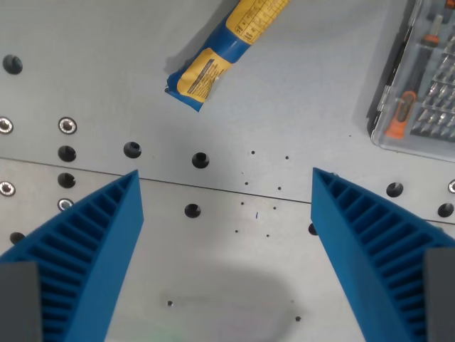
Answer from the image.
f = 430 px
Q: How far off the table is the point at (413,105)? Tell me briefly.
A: The point at (413,105) is 17 mm above the table.
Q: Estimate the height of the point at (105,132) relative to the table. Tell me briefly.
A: Relative to the table, the height of the point at (105,132) is 0 mm.
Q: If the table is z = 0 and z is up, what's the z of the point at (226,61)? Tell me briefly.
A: Relative to the table, the height of the point at (226,61) is 33 mm.
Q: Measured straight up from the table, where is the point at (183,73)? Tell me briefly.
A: Relative to the table, the height of the point at (183,73) is 27 mm.
